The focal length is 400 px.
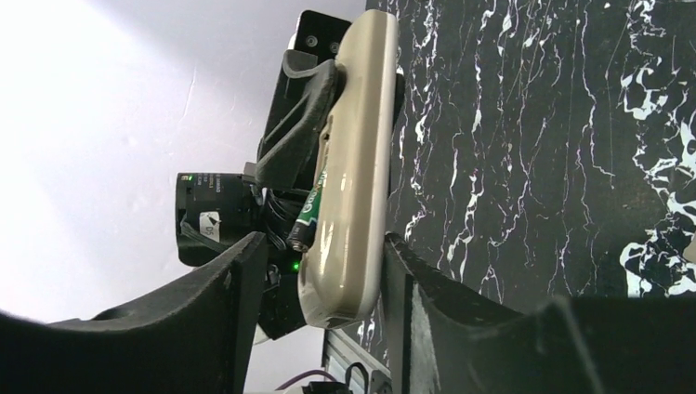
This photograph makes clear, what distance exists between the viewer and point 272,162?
0.202 meters

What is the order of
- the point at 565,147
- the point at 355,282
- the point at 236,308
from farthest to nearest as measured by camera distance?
the point at 565,147
the point at 355,282
the point at 236,308

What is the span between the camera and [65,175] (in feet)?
2.169

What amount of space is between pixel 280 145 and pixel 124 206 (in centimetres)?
61.8

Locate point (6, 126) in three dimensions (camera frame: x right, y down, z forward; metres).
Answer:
(-0.549, -0.113, 0.631)

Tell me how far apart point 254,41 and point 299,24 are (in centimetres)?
54.4

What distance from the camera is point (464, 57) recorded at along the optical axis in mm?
514

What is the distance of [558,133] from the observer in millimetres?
369

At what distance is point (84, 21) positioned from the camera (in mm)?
670

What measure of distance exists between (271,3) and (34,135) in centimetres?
48.2

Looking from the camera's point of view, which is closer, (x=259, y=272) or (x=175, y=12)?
(x=259, y=272)

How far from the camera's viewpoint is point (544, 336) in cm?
3.9

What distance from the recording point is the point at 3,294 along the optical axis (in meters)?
0.630

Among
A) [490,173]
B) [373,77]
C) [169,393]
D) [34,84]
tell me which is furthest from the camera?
[34,84]

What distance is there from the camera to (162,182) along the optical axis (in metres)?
0.716

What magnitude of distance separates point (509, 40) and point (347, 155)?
1.255ft

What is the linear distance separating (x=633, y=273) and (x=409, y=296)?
0.932 ft

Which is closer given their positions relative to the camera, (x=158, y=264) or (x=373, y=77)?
(x=373, y=77)

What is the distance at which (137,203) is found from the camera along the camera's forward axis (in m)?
0.701

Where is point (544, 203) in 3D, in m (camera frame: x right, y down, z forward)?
(0.182, 0.006, 0.375)

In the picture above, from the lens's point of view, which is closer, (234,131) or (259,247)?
(259,247)

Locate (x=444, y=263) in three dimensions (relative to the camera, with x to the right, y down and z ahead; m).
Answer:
(0.120, 0.083, 0.504)

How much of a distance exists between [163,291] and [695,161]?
32.7 cm
